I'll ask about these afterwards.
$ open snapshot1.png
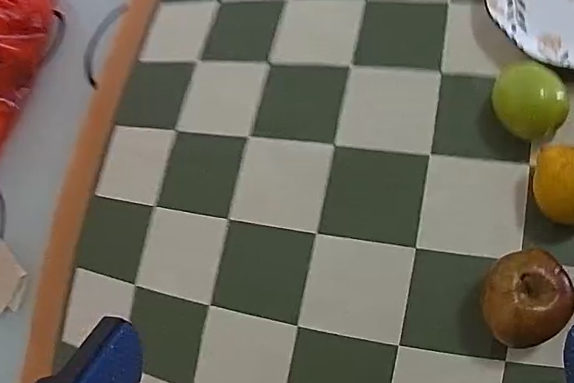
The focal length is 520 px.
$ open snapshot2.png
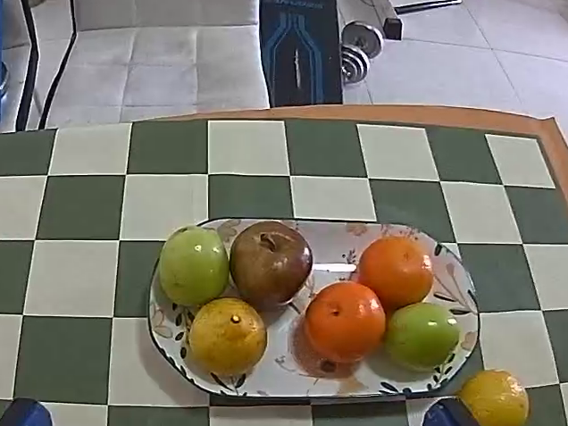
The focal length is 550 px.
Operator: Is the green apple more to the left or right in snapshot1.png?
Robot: right
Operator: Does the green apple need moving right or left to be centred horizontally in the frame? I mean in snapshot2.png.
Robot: right
